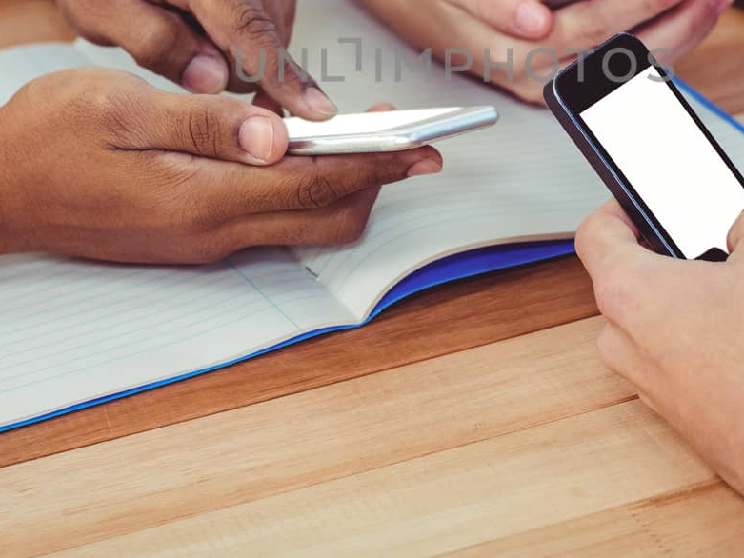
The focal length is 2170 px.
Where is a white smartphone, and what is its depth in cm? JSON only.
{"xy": [383, 130], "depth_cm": 80.4}
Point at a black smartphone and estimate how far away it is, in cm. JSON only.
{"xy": [650, 149], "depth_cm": 79.0}
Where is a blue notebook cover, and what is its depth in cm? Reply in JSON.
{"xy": [397, 294], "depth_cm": 82.3}
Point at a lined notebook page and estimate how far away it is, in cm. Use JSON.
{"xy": [22, 340], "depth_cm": 81.8}
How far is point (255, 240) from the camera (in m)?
0.839
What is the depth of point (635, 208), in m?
0.777
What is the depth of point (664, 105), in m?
0.798
